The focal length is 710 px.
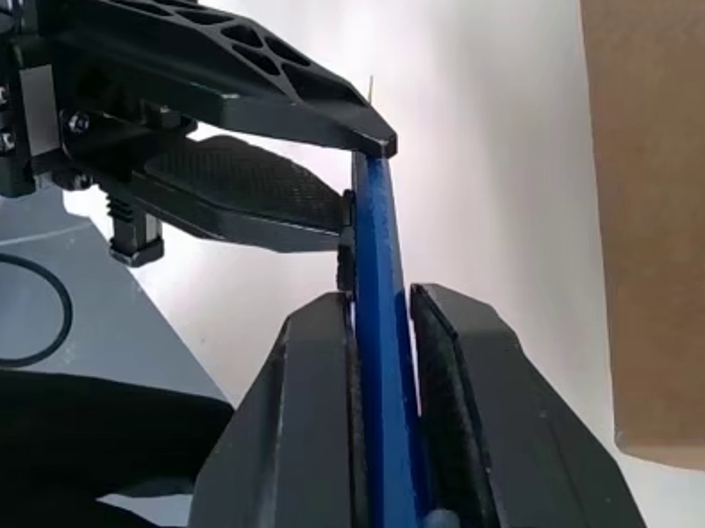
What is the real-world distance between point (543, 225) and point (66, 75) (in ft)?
0.479

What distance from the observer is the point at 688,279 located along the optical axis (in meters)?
0.118

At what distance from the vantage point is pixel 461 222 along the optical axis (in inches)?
9.82

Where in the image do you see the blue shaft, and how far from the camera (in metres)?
(386, 363), 0.079 metres

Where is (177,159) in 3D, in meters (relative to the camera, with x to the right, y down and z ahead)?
(-0.035, -0.021, 0.139)

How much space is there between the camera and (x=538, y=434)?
0.066 meters

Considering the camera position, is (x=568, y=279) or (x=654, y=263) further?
(x=568, y=279)

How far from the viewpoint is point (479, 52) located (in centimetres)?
25.9

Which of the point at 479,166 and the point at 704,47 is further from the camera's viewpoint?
the point at 479,166

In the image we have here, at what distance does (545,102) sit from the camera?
0.231 m

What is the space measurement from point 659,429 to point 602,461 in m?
0.059

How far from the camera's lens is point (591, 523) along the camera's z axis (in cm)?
6.0

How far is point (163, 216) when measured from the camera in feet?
0.459

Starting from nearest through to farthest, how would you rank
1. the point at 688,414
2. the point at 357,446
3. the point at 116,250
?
1. the point at 357,446
2. the point at 688,414
3. the point at 116,250

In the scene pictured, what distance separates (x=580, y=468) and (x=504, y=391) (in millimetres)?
10

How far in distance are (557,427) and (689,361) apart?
5.9 cm

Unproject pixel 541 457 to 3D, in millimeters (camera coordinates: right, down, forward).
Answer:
(17, 17, 64)

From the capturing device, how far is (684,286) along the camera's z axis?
0.388 feet
